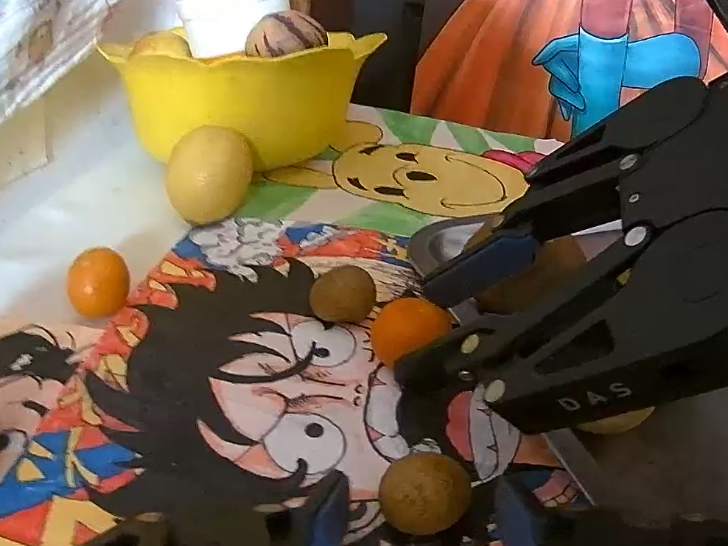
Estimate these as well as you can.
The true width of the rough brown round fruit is 2.9 cm.
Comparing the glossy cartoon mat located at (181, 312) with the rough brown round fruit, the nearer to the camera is the rough brown round fruit.
